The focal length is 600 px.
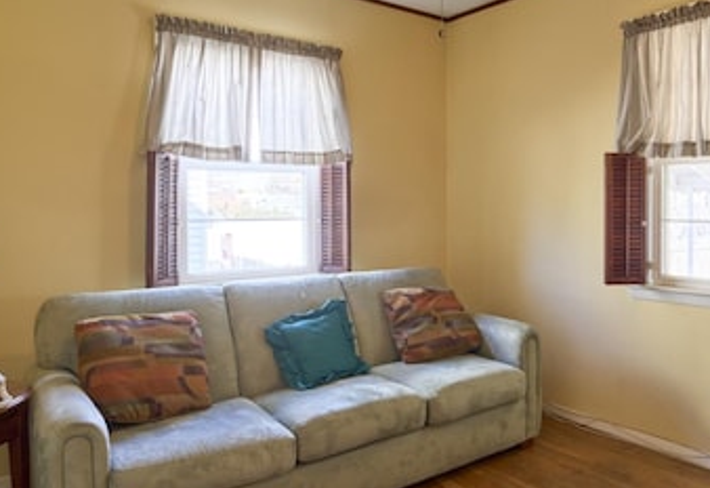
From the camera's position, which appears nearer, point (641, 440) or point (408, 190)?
point (641, 440)

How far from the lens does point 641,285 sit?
3006 millimetres

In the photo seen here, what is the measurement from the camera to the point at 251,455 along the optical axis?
2.32 metres

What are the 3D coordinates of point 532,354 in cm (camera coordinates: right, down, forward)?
(96, 60, 313)

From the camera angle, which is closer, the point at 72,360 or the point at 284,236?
the point at 72,360

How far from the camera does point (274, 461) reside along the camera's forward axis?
2359 millimetres

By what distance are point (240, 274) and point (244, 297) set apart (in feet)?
1.56

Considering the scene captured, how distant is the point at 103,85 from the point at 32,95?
300mm

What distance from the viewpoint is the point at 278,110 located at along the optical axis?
3623 mm

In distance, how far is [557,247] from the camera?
352cm

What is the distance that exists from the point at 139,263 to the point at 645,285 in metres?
2.64

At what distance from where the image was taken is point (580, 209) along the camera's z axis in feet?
11.0

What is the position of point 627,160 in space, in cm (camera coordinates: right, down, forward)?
(144, -44, 297)

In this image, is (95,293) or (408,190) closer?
(95,293)

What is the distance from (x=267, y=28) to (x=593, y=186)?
2.09 metres

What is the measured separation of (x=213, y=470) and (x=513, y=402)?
1.52 metres

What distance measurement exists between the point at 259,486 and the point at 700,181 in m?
2.46

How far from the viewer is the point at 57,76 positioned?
3168mm

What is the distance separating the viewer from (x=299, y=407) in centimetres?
265

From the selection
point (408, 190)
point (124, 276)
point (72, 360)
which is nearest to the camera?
point (72, 360)

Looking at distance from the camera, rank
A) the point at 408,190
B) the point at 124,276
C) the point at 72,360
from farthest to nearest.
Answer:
the point at 408,190, the point at 124,276, the point at 72,360

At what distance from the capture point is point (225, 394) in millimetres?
2937

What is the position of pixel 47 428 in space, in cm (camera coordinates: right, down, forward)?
(-93, 58, 212)
